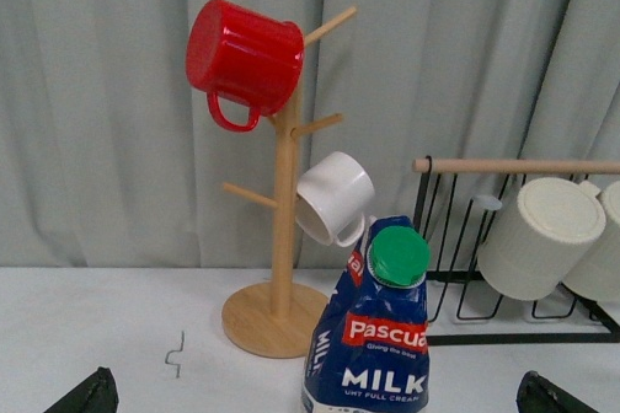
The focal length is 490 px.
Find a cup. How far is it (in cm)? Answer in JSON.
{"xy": [335, 191], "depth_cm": 46.2}
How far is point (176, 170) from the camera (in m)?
0.54
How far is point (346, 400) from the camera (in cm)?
27.7
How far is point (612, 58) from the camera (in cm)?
46.4
